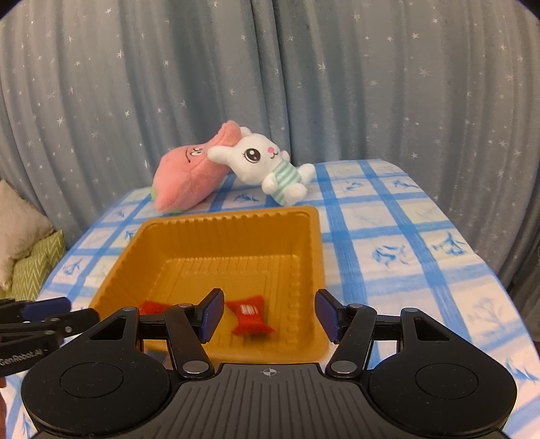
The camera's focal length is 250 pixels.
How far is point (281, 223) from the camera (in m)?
0.339
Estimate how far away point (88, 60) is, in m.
0.491
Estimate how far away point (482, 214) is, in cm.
75.6
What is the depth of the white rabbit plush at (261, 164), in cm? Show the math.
Actual size ≈ 15.3 cm
Edge pixels: (232, 147), (307, 191)
Size in the image = √((307 - 232)² + (191 - 147)²) = 87 px
Depth = focal length · actual size / size in the image = 250 · 15.3 / 87 = 44.0 cm
